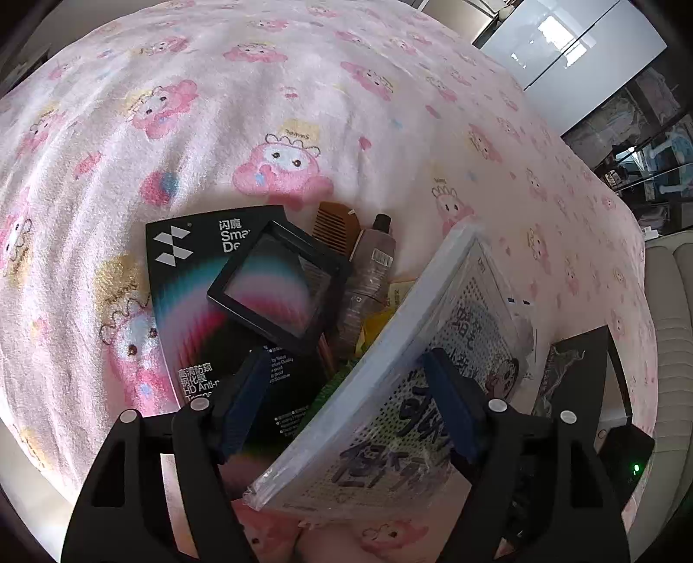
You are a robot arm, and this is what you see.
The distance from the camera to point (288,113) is 8 inches.
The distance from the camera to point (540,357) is 10 inches.
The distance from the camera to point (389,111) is 11 inches.
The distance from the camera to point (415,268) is 9 inches.
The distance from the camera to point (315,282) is 7 inches.
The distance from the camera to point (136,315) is 5 inches.
